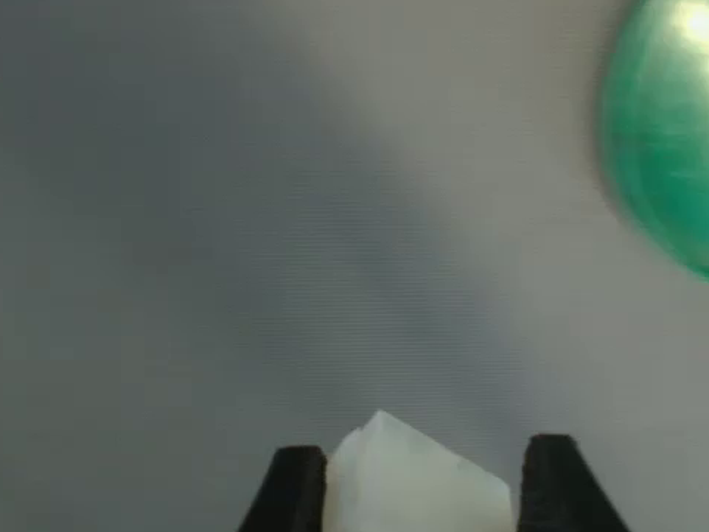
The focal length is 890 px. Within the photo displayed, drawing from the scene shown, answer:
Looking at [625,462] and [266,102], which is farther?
[625,462]

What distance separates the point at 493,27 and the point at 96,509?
0.144 m

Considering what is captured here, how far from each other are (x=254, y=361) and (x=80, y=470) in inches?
1.96

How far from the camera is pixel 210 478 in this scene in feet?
0.708

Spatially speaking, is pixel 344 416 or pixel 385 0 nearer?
pixel 385 0

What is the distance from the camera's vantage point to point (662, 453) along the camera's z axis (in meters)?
0.216

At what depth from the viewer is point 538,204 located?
19.5 centimetres

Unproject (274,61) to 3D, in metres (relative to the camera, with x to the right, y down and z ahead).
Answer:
(-0.016, -0.042, 0.184)

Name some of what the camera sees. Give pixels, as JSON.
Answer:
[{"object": "white terminal", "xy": [417, 531]}]

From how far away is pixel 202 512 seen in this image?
21.9 cm

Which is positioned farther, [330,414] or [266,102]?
[330,414]

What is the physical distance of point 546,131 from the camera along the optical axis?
19.0 cm

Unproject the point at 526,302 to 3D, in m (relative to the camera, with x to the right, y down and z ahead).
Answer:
(0.039, 0.008, 0.202)

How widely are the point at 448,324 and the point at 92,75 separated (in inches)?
3.67

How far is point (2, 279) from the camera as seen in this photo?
0.651ft

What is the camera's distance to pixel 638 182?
0.190 metres

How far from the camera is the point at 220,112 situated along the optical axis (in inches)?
7.37

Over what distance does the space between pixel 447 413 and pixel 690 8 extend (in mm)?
103
